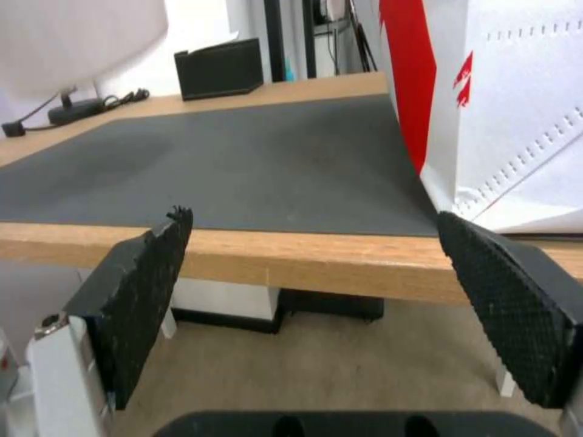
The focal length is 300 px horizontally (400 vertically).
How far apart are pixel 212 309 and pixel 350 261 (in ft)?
3.854

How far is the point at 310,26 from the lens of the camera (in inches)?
56.73

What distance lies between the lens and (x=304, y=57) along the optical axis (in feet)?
4.905

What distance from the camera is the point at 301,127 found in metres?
0.486

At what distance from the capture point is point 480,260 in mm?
98

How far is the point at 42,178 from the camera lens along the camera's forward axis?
478 millimetres

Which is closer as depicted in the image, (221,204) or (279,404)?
(221,204)

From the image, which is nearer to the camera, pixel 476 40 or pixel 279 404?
pixel 476 40

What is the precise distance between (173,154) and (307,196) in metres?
0.272

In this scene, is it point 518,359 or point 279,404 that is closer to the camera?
point 518,359

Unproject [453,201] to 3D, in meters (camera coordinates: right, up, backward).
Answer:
(0.118, 0.008, -0.217)

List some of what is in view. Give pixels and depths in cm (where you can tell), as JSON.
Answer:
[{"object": "bag", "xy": [516, 122], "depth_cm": 19.0}, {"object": "bowl", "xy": [79, 43]}]

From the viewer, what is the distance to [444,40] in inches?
7.58

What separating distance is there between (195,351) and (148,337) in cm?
125.1

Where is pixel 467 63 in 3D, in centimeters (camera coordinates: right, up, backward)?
(11.1, 7.3, -18.8)

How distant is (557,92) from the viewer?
179 millimetres

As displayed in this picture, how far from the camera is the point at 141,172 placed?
0.433m

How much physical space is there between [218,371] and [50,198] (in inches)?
34.16
